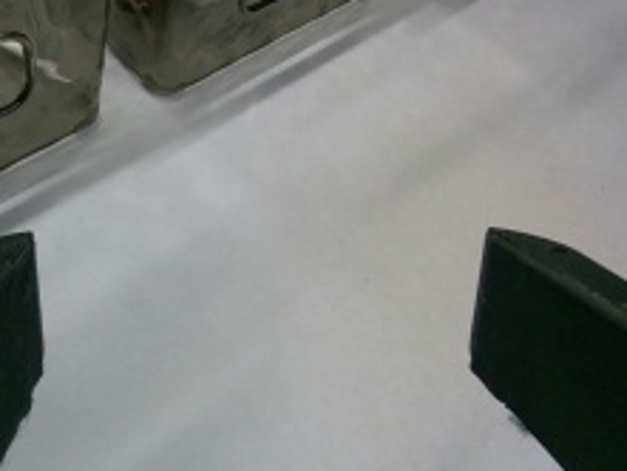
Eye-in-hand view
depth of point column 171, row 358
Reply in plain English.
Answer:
Approximately 0.194 metres.
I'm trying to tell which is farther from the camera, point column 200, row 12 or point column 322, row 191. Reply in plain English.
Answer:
Point column 322, row 191 is more distant.
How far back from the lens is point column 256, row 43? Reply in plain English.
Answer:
Close to 0.272 metres.
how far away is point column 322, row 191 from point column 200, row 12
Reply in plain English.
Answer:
About 0.083 metres, straight-line.
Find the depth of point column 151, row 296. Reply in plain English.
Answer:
0.202 metres.
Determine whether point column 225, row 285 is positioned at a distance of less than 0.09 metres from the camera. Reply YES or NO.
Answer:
NO.
